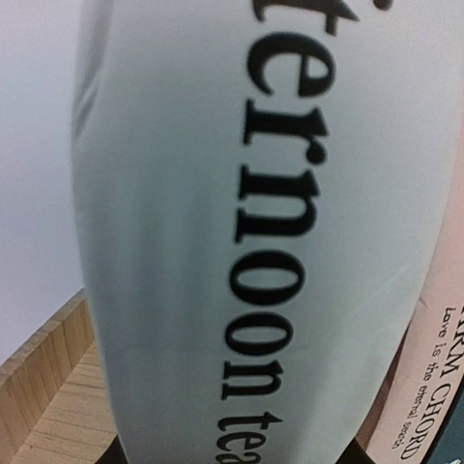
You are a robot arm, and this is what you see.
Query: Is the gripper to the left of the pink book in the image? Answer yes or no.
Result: yes
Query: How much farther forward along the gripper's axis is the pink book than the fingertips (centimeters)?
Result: Something like 1.1cm.
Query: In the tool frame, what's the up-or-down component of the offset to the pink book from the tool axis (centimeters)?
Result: 2.2cm up in the tool frame.
